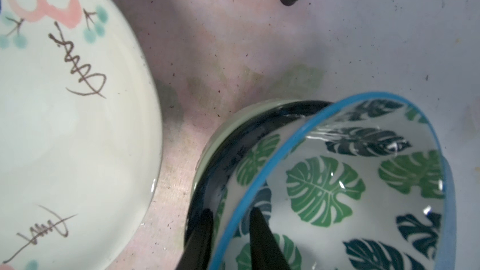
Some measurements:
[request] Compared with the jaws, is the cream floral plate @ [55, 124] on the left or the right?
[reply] left
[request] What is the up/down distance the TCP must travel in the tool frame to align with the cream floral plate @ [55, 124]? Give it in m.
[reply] up 0.026 metres
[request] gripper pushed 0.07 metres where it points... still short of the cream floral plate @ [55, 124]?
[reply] no
